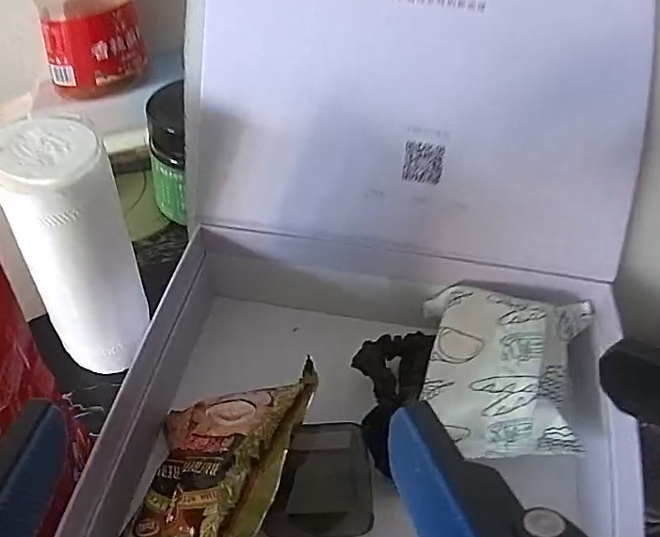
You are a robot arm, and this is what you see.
The dark flat case at x=327, y=492 lies at a distance from the gold-and-red snack packet at x=228, y=478 of about 5.0 centimetres.
The green jar at x=169, y=162 sits 34.0 centimetres from the camera.
The real-world distance between the point at x=99, y=416 and the black scrunchie at x=388, y=365 is approximately 15.1 centimetres.
The Euclidean distance from the white patterned pouch at x=506, y=383 to the green jar at x=169, y=162 measures 23.1 centimetres.
The depth offset of the white patterned pouch at x=506, y=383 relative to the gold-and-red snack packet at x=228, y=478 is 4.2 centimetres.
From where the picture was taken, the white paper roll at x=68, y=242 is about 22.8 centimetres away.
